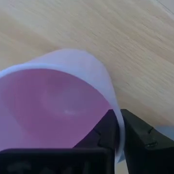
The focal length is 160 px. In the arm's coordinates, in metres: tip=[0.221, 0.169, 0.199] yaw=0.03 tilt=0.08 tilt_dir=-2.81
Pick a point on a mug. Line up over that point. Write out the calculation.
Mug: pixel (43, 111)
Where the gripper would land: (115, 82)
Error right in the picture ≈ -0.067 m
Error up in the picture ≈ -0.017 m
Picture right, in the arm's axes = (cos(yaw), sin(yaw)) = (cos(0.03), sin(0.03)) = (1.000, 0.030)
Picture up, in the arm's axes = (-sin(yaw), cos(yaw)) = (-0.030, 1.000)
Move = error right · picture right + error up · picture up = -0.067 · (1.000, 0.030) + (-0.017) · (-0.030, 1.000) = (-0.066, -0.019) m
Goal = tip + move = (0.221, 0.169) + (-0.066, -0.019) = (0.155, 0.150) m
Distance to move = √((-0.066)² + (-0.019)²) = 0.069 m
Lined up before moving (within 0.02 m)? 0.069 ≥ 0.02, so no
